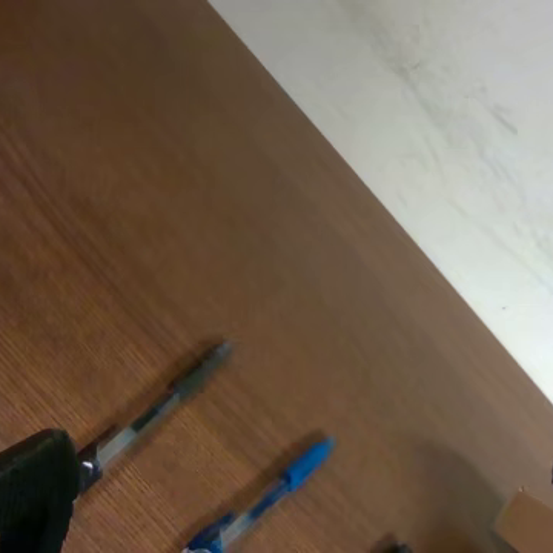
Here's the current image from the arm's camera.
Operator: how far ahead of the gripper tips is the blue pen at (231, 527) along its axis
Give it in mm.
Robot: Approx. 93mm.
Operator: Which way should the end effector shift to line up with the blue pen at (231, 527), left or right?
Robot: Left.
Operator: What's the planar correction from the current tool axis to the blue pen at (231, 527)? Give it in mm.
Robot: 44mm to the left, 145mm down.
